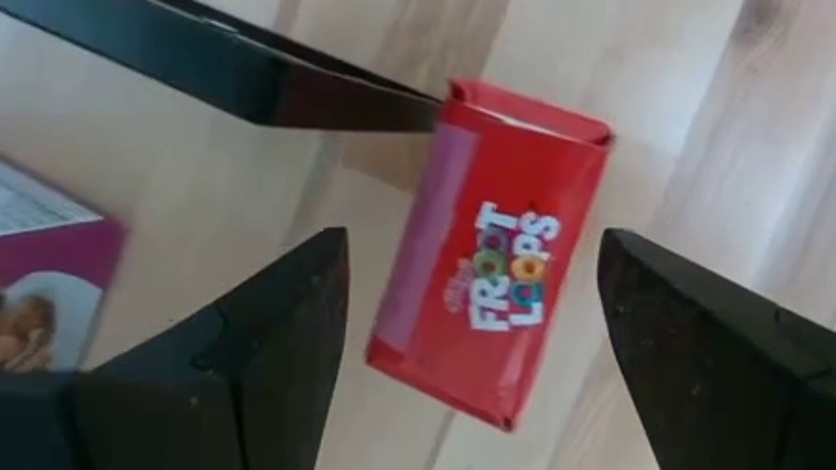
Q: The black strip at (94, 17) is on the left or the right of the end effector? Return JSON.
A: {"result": "left"}
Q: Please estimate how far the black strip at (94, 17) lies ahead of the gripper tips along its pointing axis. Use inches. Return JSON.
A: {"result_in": 0.3}
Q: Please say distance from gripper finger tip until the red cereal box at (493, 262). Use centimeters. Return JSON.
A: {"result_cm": 2.9}
